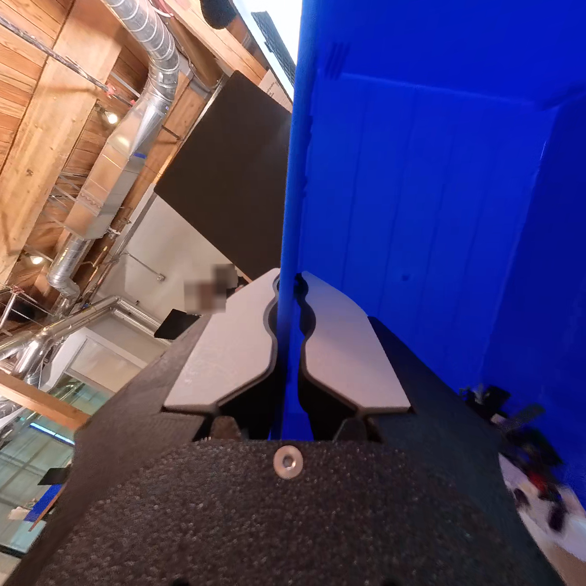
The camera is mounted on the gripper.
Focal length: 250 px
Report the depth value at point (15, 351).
~3.25 m
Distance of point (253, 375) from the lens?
~0.07 m
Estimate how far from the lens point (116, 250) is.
~4.26 m
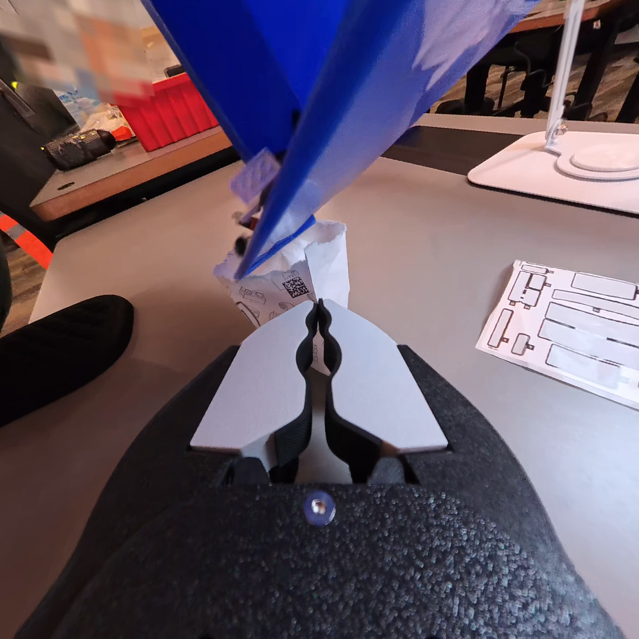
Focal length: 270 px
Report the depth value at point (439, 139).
~0.44 m
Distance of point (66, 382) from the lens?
~0.23 m
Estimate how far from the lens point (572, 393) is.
~0.15 m
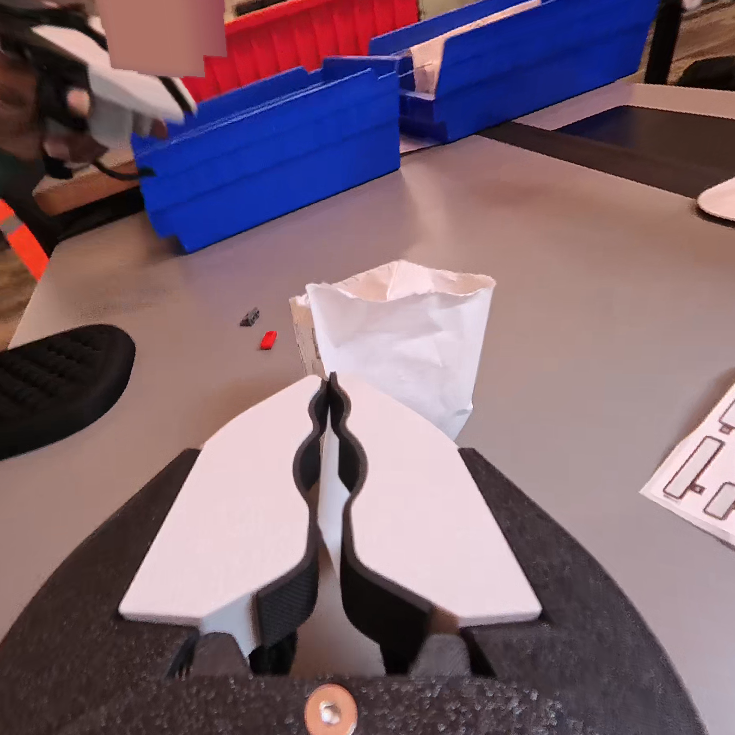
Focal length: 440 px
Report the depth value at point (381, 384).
~0.14 m
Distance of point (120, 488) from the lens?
~0.23 m
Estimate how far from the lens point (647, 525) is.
~0.17 m
